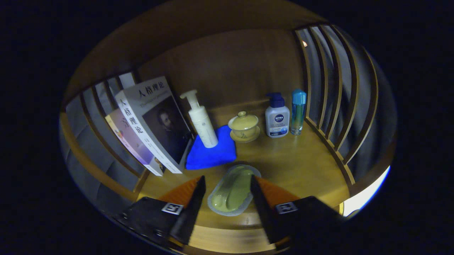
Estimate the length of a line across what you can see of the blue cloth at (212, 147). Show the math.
Actual span ≈ 12.5 cm
Opposite edges: (189, 153), (234, 142)
Span in the image = √((234 - 189)² + (153 - 142)²) = 46 px
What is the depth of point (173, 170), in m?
0.27
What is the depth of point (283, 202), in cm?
7.4
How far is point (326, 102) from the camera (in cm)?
19.5
